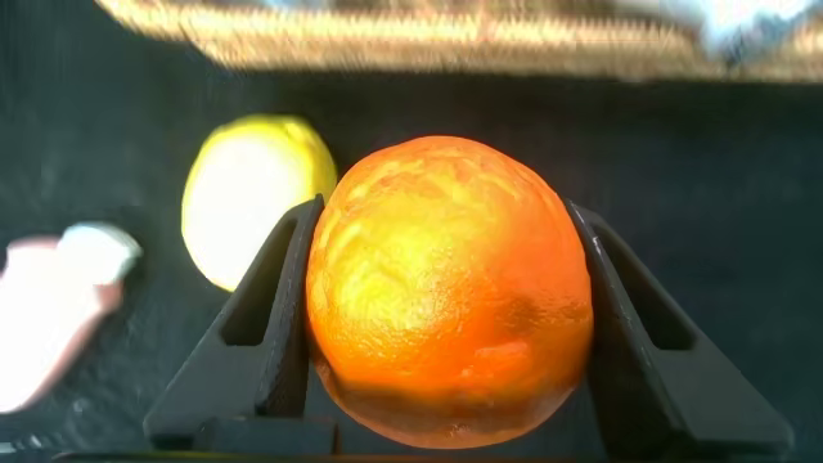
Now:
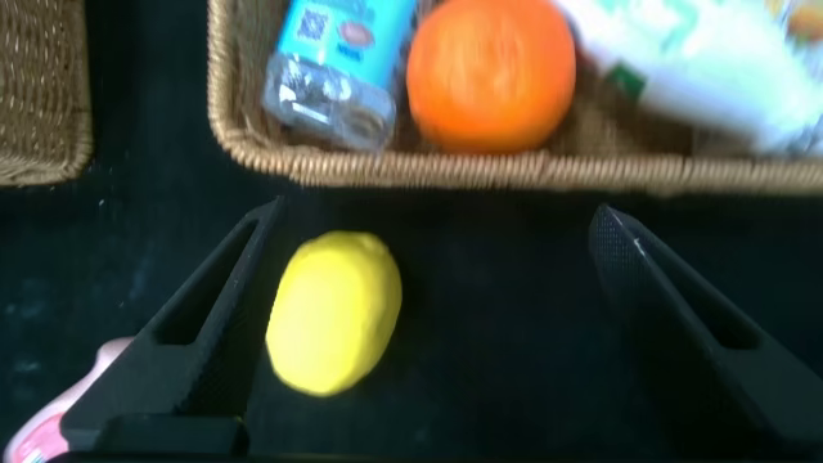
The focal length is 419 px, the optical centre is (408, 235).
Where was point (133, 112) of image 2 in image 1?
out of view
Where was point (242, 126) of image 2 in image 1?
out of view
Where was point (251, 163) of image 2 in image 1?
[133, 23]
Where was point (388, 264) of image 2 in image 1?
[321, 154]
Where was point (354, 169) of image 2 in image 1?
[262, 32]
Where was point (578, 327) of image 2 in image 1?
hidden
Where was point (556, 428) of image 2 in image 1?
hidden
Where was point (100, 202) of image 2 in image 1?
out of view
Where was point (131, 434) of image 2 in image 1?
on the gripper
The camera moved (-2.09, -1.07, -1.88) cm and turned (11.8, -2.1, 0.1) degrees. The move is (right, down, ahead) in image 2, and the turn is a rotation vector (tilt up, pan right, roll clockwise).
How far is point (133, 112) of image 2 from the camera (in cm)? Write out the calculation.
Match in image 1: out of view, so can't triangulate
Depth ≈ 23.3 cm
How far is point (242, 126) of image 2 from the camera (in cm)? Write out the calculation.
Match in image 1: out of view, so can't triangulate
Depth ≈ 17.0 cm
